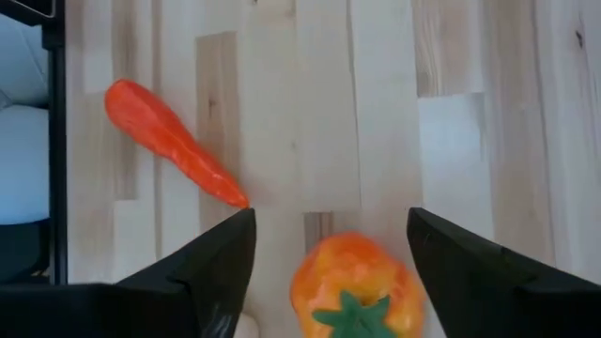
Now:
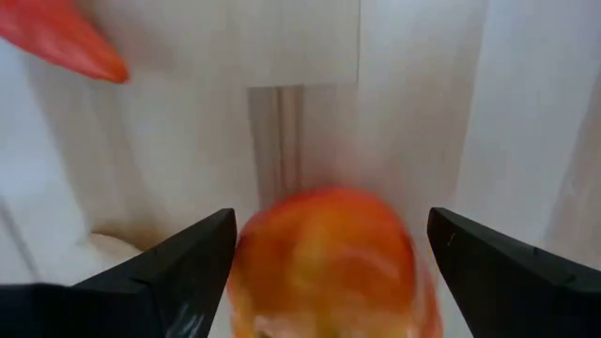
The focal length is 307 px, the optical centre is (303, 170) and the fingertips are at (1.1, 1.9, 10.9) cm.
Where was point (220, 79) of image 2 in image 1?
[290, 208]
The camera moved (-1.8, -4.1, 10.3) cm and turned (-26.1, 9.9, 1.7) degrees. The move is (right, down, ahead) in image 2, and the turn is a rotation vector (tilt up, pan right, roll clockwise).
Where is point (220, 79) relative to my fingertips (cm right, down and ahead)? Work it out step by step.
In image 1: (290, 208)
Lens distortion: small, but there's too little parallax to triangulate reliably
Depth ~ 11.9 cm
Right of the camera = (x - centre x) * depth / focal length = (220 - 303) * 11.9 / 307 = -3.2 cm
Down from the camera = (y - centre y) * depth / focal length = (79 - 170) * 11.9 / 307 = -3.5 cm
From the fingertips = (right, down, depth) - fingertips = (-3.2, -3.5, 11.9) - (1.1, 1.9, 10.9) = (-4.3, -5.4, 1.0) cm
If I closed now, would that point be between the fingertips? no
